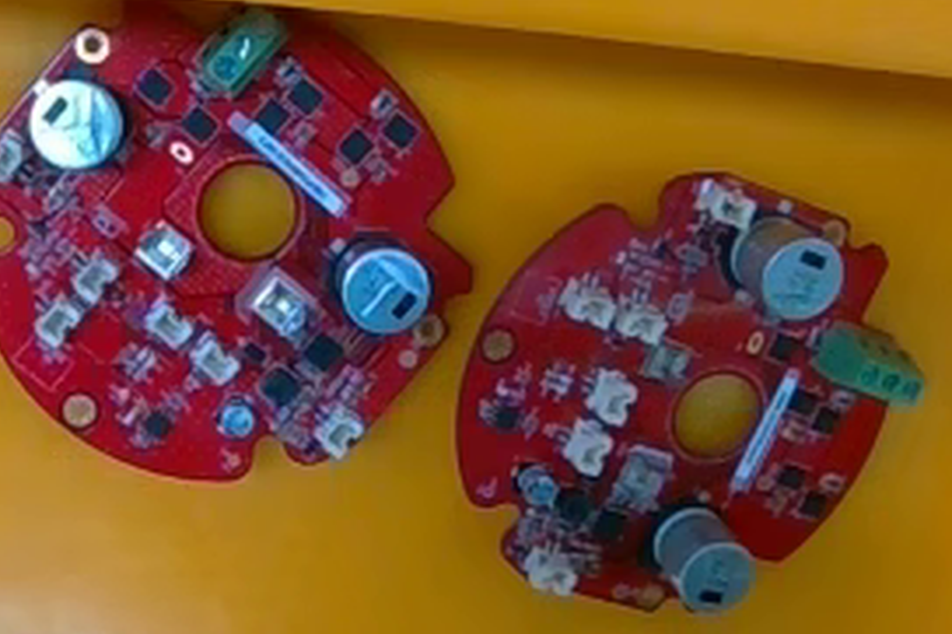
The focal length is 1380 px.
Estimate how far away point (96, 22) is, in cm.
25.8
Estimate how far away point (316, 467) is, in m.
0.285
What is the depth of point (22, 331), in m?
0.260
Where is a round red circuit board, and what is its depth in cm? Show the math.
Pixel: (113, 299)
Edges: (63, 425), (364, 56)
Span in the image = √((364 − 63)² + (425 − 56)²) = 476 px
True span ≈ 9.1 cm
Depth = focal length × true span / span in the image = 1380 × 9.1 / 476 = 26.4 cm
